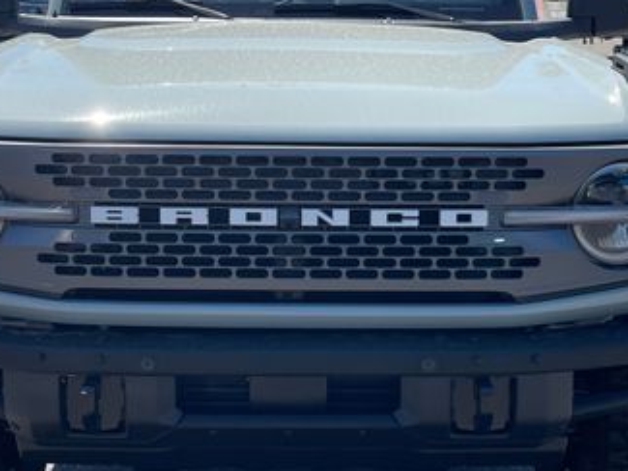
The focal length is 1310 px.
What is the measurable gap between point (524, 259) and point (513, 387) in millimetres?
278

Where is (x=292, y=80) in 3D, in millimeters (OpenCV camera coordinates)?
(-51, -374, 3141)

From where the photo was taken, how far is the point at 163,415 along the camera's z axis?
286 centimetres

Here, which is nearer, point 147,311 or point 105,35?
point 147,311

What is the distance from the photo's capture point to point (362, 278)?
113 inches

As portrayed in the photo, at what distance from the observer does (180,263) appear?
2859 mm

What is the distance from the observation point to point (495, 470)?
435 centimetres

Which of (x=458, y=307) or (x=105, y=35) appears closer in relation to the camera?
(x=458, y=307)

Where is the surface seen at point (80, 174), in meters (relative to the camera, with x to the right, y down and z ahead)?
(-0.51, -0.13, 2.83)

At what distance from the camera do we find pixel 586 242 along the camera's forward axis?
2924 millimetres

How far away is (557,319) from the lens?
292 cm

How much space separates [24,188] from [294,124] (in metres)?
0.61

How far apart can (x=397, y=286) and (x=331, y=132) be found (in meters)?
0.37

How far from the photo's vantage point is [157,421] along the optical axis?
2856mm

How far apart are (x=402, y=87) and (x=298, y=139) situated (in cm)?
40

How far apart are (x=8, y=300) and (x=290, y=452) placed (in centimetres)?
71

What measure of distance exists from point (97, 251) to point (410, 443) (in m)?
0.80

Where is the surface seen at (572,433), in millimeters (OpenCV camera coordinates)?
(644, 491, 3305)

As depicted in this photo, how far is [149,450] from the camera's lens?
295 centimetres

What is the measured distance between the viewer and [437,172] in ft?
9.37

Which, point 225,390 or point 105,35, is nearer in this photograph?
point 225,390
